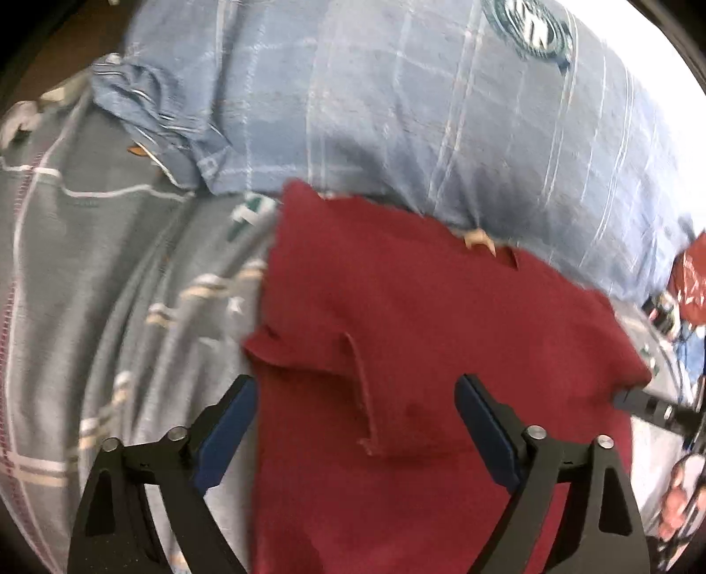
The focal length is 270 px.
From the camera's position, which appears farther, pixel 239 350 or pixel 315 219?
pixel 315 219

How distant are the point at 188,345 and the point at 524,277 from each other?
0.990 ft

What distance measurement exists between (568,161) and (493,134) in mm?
123

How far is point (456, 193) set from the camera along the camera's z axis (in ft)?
0.93

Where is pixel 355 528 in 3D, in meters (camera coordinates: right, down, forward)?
(0.001, 0.119, 0.105)

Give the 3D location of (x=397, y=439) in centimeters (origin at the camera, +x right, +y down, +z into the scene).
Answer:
(2.4, 7.8, 13.7)

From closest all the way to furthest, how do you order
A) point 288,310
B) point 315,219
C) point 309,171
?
point 288,310 → point 315,219 → point 309,171

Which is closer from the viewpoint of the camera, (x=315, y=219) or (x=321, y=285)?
(x=321, y=285)

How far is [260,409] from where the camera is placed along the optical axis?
133 mm

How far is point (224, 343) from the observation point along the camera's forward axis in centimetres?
15.6

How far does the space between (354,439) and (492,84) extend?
0.35 m

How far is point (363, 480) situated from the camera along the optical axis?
12.3cm

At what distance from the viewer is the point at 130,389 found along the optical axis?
122 millimetres

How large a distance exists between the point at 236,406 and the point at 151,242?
18.9cm

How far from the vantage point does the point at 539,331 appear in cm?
20.2

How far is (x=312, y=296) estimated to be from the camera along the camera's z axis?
0.17m

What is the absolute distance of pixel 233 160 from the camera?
0.26 metres

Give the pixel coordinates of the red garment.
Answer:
[441, 336]
